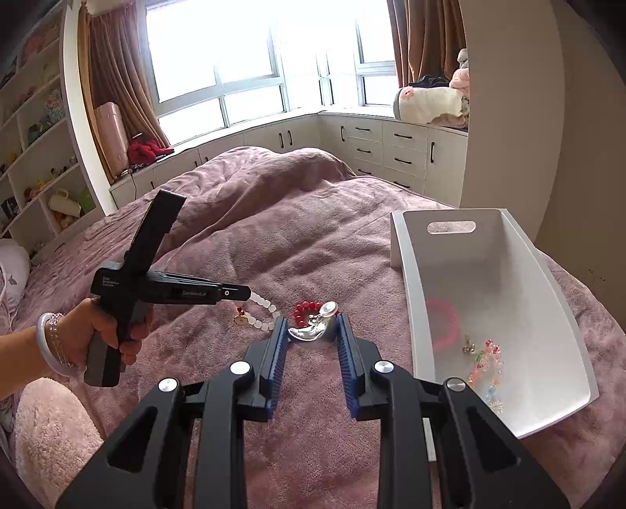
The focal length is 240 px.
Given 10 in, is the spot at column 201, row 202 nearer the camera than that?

No

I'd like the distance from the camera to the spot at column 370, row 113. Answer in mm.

~1433 mm

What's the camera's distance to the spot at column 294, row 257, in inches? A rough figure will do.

~16 in

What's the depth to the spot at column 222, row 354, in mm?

~291 mm

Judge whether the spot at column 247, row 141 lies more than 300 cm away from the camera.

No

